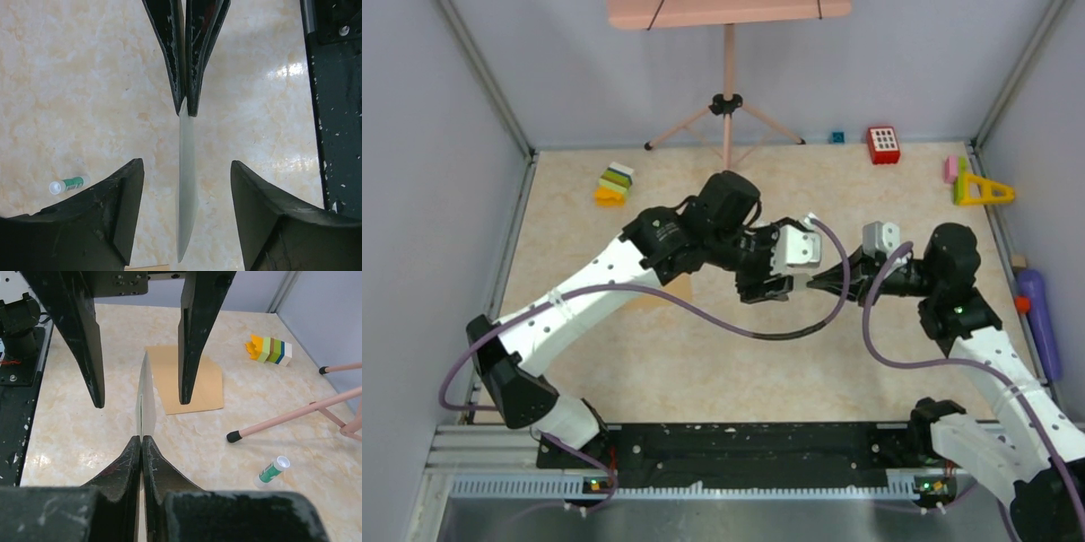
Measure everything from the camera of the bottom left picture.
Operator: Say which of the green-and-white glue stick at (271, 471) and the pink tripod legs at (305, 409) is closer to the gripper's fingertips.
Robot: The green-and-white glue stick.
